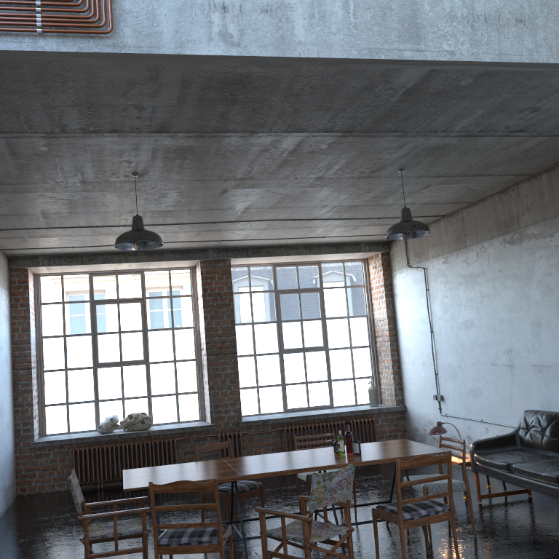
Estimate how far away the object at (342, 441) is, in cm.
652.9
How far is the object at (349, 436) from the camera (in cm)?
659.4
